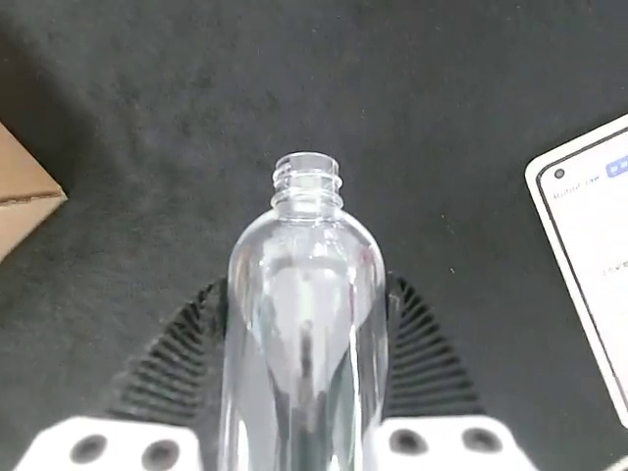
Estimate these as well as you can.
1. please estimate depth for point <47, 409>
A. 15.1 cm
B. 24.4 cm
B
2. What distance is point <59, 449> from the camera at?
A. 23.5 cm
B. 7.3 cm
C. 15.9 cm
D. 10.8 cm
B
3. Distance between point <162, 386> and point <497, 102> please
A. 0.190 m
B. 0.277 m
A
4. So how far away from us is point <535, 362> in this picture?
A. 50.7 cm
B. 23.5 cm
B
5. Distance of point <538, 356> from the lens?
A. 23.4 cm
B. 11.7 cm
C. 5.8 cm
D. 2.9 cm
A
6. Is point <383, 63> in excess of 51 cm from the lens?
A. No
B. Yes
A
